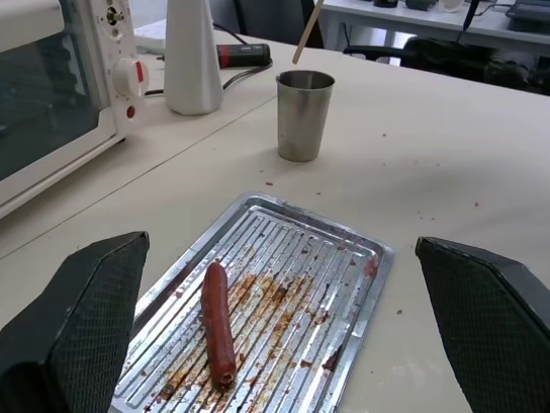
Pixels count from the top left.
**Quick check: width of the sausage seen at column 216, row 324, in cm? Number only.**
1.6

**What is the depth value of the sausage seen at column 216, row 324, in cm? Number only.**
25.5

